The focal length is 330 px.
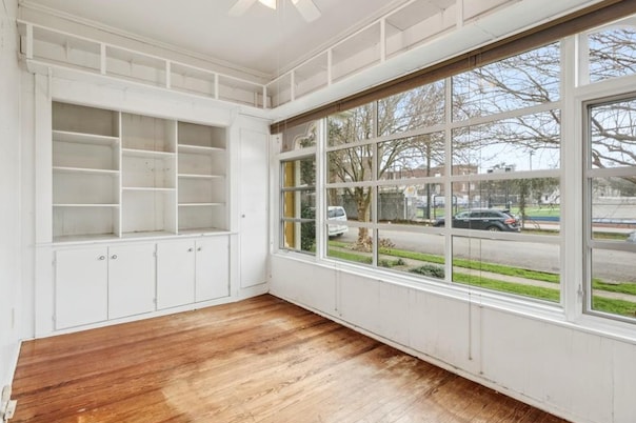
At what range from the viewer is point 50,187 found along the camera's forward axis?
309 cm

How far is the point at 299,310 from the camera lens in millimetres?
3919

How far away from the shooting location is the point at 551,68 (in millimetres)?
2189

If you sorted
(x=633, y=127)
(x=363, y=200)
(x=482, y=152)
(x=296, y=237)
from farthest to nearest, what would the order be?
1. (x=296, y=237)
2. (x=363, y=200)
3. (x=482, y=152)
4. (x=633, y=127)

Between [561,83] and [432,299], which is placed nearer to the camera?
[561,83]

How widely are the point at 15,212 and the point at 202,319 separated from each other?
1.95 m

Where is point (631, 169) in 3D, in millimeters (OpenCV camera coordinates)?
(1758, -235, 1888)

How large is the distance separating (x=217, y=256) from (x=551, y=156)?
3.53 m

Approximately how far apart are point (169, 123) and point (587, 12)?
4018 mm

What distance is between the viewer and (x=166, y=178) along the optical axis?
419 cm

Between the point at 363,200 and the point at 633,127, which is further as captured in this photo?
the point at 363,200

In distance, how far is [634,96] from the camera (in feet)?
6.16

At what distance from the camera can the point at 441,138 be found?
109 inches

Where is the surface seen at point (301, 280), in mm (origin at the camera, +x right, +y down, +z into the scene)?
(-202, 841, 4059)

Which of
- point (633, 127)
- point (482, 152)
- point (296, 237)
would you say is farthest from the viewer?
point (296, 237)

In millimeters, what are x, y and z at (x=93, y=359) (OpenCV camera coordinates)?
(-1847, 1213, 2707)

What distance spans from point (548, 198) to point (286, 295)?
3.07 metres

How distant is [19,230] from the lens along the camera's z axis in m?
2.87

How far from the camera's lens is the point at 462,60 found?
2.48 meters

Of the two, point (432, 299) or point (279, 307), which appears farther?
point (279, 307)

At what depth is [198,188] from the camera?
14.9 feet

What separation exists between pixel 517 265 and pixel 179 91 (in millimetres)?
3608

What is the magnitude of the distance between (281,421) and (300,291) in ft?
6.93
